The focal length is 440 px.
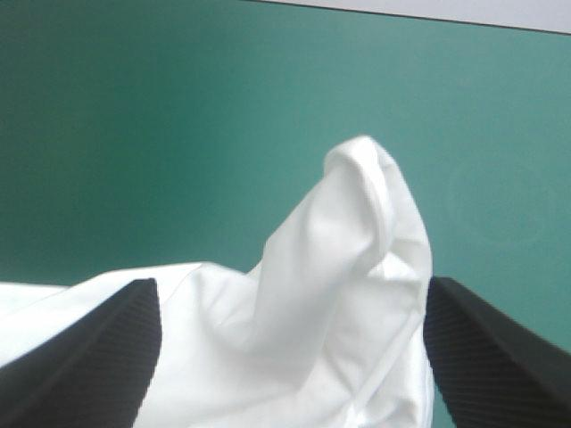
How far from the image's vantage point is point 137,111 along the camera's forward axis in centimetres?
31.8

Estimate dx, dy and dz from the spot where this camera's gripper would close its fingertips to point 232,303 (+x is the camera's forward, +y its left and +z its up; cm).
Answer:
(13.8, 3.2, -3.3)

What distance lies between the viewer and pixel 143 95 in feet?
1.056

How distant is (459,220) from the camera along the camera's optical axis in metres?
0.277

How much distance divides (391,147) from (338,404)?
161 mm

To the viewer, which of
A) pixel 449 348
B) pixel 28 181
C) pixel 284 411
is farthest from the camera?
pixel 28 181

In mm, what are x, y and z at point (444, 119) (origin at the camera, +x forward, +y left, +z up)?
(301, -109, 51)

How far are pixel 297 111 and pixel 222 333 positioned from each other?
155mm

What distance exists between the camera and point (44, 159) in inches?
12.16

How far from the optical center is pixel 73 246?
287mm

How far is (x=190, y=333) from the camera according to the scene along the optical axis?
25.5cm

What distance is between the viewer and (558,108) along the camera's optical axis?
0.980 feet

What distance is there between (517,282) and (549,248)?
0.030 metres

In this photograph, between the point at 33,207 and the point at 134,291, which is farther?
the point at 33,207

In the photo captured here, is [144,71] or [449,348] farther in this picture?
[144,71]

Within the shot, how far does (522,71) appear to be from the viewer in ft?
1.017

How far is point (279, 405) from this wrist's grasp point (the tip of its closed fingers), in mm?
142

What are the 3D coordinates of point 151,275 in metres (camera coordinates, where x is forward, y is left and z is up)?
(0.270, 0.081, -0.050)

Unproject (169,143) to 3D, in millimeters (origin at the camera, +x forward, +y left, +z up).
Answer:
(308, 80, 35)

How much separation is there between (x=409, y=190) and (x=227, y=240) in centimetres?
12.1

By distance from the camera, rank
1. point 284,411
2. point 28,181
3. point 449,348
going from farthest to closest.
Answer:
point 28,181, point 284,411, point 449,348

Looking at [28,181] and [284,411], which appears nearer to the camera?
[284,411]

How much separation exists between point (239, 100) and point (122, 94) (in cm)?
8.6

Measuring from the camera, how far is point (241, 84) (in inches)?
12.61

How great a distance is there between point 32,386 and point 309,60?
0.290m

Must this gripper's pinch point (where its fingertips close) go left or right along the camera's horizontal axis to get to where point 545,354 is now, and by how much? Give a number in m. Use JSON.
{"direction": "right", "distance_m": 0.046}

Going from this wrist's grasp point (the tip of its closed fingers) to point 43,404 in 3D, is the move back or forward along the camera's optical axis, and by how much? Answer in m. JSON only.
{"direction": "back", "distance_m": 0.055}
